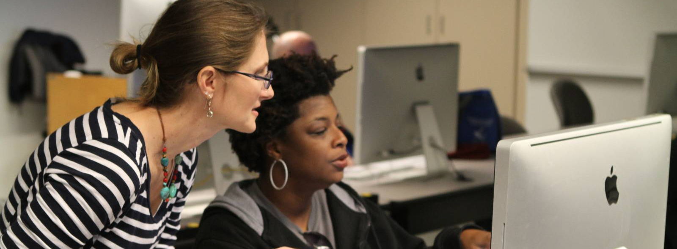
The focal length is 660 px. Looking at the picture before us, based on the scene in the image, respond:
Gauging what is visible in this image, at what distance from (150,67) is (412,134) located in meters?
1.60

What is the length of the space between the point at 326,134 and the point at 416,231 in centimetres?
87

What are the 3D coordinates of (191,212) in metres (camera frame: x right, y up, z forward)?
(-0.46, -0.28, 2.06)

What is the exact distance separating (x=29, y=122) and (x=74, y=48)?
2.61 feet

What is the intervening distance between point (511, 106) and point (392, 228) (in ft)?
11.5

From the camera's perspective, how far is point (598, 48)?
14.8 ft

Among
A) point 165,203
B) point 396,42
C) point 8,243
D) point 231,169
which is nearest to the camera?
point 8,243

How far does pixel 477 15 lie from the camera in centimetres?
485

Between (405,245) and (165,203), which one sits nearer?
(165,203)

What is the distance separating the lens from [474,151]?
292 cm

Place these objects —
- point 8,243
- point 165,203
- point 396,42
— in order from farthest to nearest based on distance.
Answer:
1. point 396,42
2. point 165,203
3. point 8,243

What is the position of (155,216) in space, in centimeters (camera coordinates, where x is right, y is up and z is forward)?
(-33, -16, 118)

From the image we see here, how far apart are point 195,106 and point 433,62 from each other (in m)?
1.60

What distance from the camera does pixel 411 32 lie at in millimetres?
5348

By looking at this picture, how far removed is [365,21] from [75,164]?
15.9ft

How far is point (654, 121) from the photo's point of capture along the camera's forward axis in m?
1.13

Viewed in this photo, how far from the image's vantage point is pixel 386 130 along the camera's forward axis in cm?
250

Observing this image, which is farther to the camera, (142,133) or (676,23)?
(676,23)

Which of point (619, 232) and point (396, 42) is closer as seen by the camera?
point (619, 232)

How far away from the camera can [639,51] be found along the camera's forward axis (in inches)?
172

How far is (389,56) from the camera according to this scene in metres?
2.42

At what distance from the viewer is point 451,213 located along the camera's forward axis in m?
2.35

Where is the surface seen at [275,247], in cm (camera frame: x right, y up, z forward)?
(-12, -24, 129)
